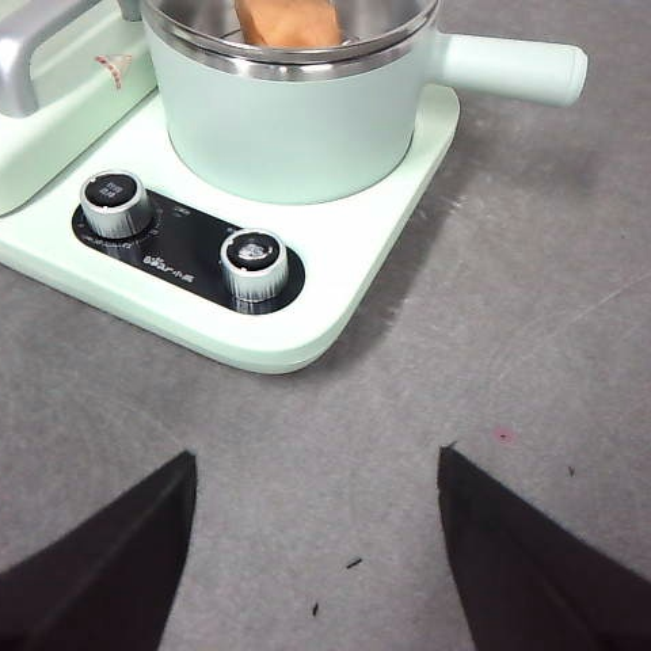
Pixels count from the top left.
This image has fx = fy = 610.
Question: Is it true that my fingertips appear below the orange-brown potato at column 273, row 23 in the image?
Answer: yes

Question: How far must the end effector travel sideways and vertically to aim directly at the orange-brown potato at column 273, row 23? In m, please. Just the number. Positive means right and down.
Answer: [-0.023, -0.102]

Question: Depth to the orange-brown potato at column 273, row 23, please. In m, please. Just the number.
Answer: 0.317

